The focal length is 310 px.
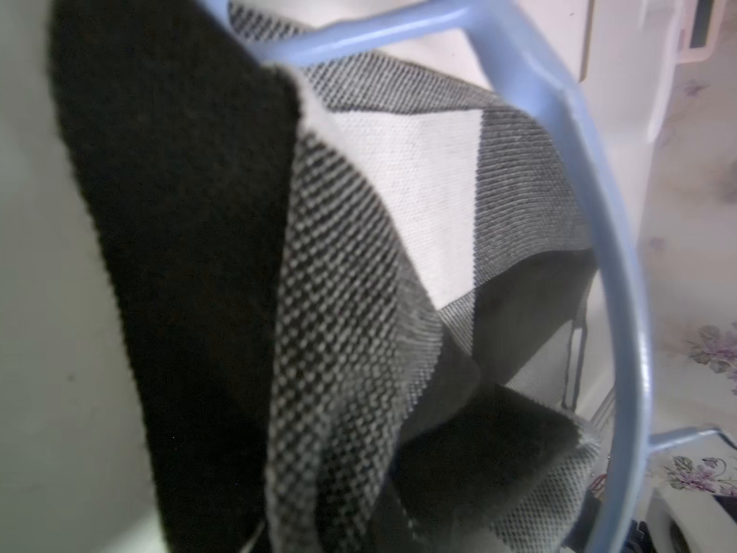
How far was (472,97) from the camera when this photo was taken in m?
0.122

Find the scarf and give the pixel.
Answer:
[330, 335]

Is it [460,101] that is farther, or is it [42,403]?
[460,101]

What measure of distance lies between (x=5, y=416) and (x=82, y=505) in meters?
0.027

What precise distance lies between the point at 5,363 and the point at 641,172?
1.951 ft

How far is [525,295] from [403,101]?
12.4 cm

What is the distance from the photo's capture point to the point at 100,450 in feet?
0.221

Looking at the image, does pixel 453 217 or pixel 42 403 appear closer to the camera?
pixel 42 403

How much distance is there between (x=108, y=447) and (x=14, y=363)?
27 mm

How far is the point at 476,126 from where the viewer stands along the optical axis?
0.127 meters

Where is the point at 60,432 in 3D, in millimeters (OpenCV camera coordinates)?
(-68, 32, 62)

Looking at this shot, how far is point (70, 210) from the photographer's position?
5.7 cm

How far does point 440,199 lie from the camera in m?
0.119

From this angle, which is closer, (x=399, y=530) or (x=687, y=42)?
(x=399, y=530)

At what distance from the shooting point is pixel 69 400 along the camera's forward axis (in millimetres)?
62

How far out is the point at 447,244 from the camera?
0.416ft

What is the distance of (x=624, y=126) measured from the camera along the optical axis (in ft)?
0.728

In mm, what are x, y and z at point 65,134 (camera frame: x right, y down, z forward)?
(-59, -26, 54)
